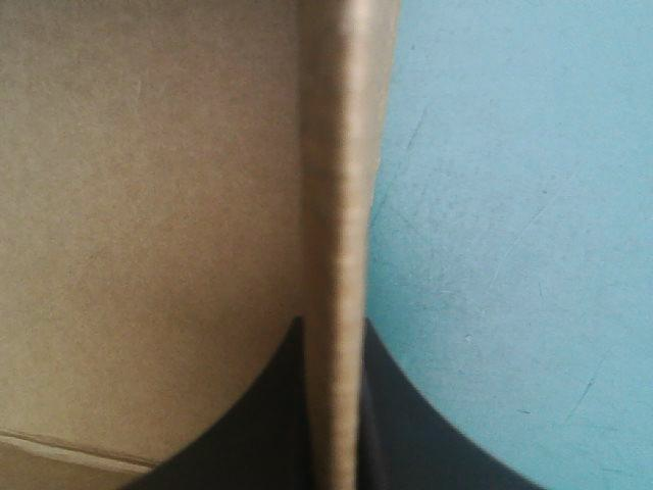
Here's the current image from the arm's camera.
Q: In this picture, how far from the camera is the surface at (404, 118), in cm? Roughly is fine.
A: approximately 29 centimeters
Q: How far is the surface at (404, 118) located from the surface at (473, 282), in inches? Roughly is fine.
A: approximately 4 inches
